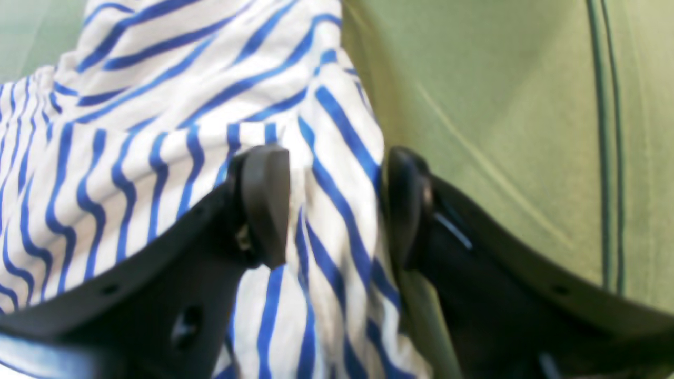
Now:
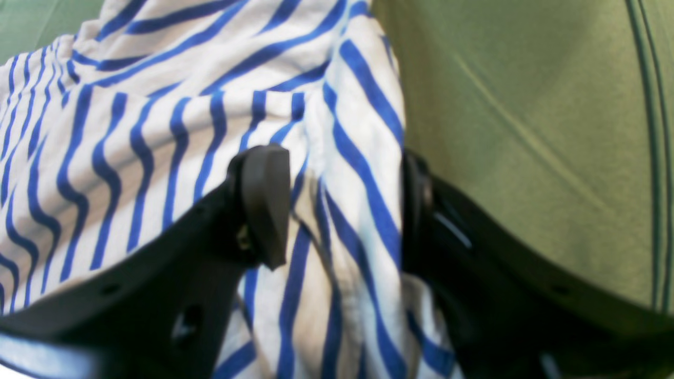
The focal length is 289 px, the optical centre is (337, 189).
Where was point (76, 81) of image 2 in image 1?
[58, 112]
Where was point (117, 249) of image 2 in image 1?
hidden
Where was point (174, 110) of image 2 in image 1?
[152, 145]
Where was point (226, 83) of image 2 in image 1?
[201, 117]
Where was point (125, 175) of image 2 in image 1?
[109, 207]
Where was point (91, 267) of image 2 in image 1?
hidden
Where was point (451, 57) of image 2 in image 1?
[413, 86]
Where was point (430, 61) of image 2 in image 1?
[393, 90]
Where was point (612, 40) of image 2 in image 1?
[564, 67]
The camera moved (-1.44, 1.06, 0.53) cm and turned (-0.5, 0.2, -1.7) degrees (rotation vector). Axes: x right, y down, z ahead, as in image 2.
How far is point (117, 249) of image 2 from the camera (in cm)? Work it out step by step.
Same point in image 1: hidden, so can't triangulate
Estimated depth ≈ 13.5 cm
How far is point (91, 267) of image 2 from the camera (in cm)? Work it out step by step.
Same point in image 1: hidden, so can't triangulate
Estimated depth ≈ 13.6 cm
